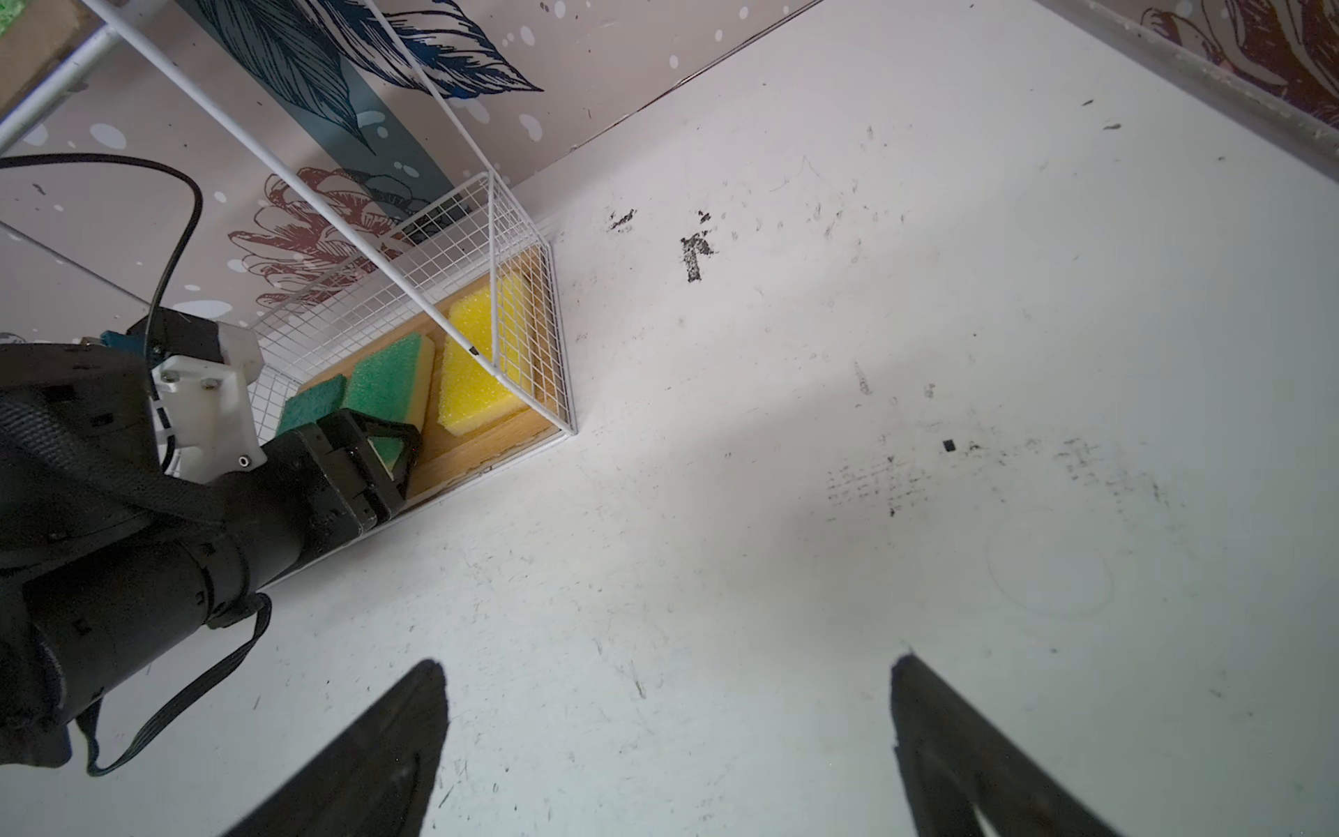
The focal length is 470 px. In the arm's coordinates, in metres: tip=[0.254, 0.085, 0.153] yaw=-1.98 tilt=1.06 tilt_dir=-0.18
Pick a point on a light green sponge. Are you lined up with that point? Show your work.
Light green sponge: pixel (388, 381)
Spot straight below the gripper: (787, 701)
Offset right in the picture ≈ -0.285 m
Offset up in the picture ≈ 0.215 m
Picture right, in the arm's axes = (cos(yaw), sin(yaw)) = (cos(-1.98), sin(-1.98)) = (-0.398, -0.917)
Picture up, in the arm's axes = (-sin(yaw), cos(yaw)) = (0.917, -0.398)
Move = offset right · picture right + offset up · picture up = -0.285 · (-0.398, -0.917) + 0.215 · (0.917, -0.398) = (0.311, 0.176) m
New position = tip + move = (0.254, 0.085) + (0.311, 0.176) = (0.565, 0.261) m
Distance to move = √(0.311² + 0.176²) = 0.357 m
Lined up (within 0.02 m)? 0.357 ≥ 0.02, so no
